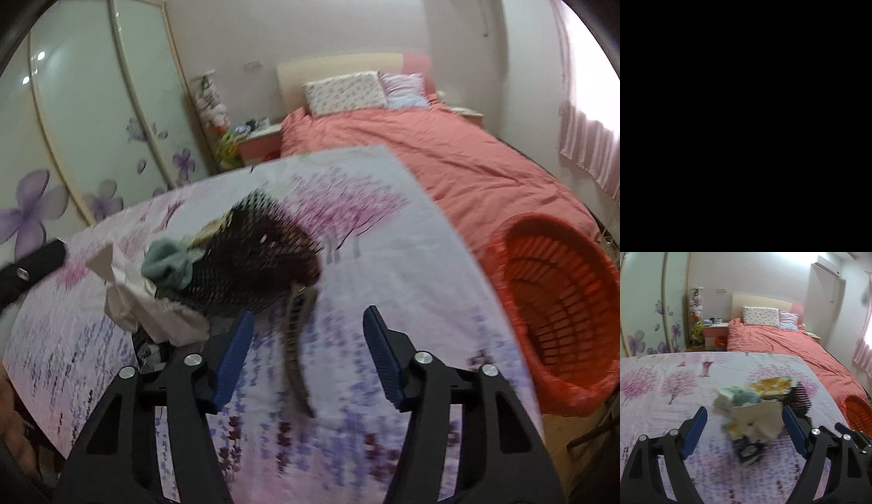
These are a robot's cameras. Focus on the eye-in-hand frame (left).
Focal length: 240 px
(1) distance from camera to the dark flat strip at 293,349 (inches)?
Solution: 6.3 in.
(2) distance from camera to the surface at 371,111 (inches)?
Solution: 63.2 in.
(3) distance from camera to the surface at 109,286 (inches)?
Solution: 4.6 in.
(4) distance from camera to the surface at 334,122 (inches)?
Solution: 60.0 in.
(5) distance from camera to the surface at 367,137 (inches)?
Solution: 48.2 in.
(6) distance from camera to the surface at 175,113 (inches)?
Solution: 59.7 in.
